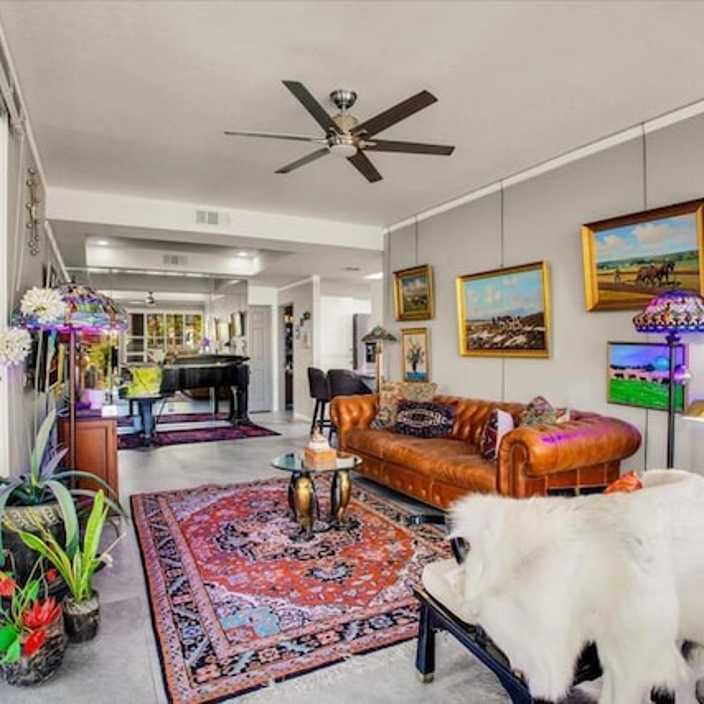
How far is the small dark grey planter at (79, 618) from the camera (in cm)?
218.4
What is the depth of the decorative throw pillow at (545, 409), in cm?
374.8
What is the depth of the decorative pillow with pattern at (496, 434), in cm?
377.7
